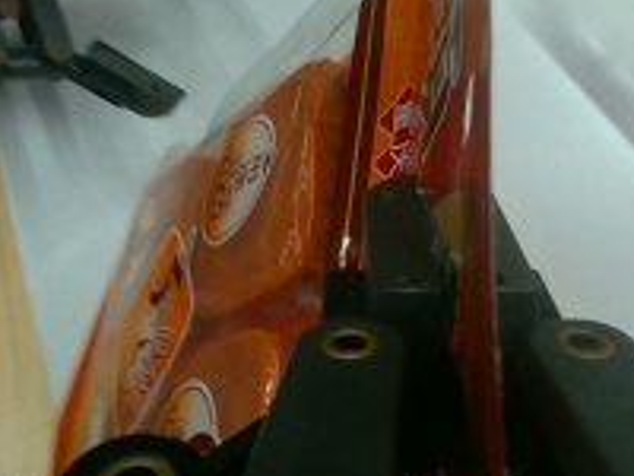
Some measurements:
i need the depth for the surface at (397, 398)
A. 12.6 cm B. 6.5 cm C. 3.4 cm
B
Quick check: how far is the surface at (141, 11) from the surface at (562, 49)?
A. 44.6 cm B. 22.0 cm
B
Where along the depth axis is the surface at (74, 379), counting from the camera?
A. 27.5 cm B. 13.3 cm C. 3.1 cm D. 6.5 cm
A
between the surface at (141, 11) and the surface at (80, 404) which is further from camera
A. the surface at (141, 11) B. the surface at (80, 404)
A
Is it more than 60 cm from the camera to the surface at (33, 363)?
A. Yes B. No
B
